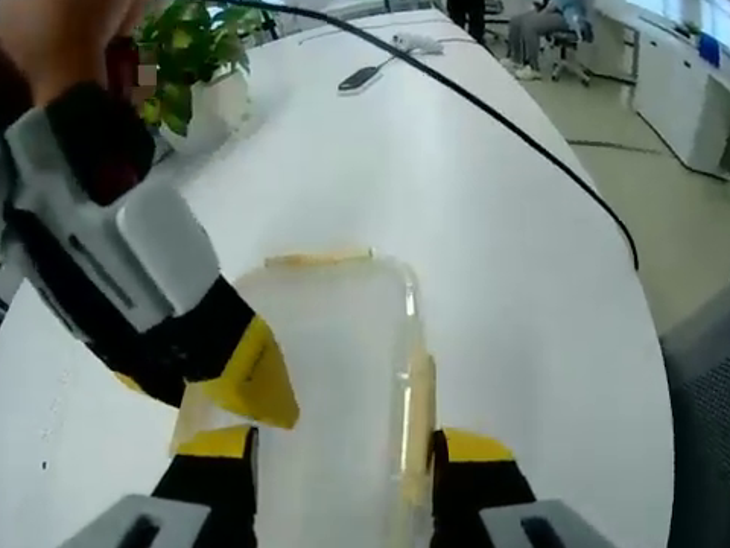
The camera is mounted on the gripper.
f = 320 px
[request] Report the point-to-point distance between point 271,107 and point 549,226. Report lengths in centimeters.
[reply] 53.6 cm.
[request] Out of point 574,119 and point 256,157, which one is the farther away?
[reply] Point 574,119.
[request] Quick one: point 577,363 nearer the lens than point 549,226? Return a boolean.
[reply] True
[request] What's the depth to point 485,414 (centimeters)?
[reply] 17.0 cm.
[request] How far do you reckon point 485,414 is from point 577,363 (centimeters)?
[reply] 7.2 cm.
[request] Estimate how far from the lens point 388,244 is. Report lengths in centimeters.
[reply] 26.6 cm.
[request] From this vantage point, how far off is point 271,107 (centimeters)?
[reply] 54.8 cm.
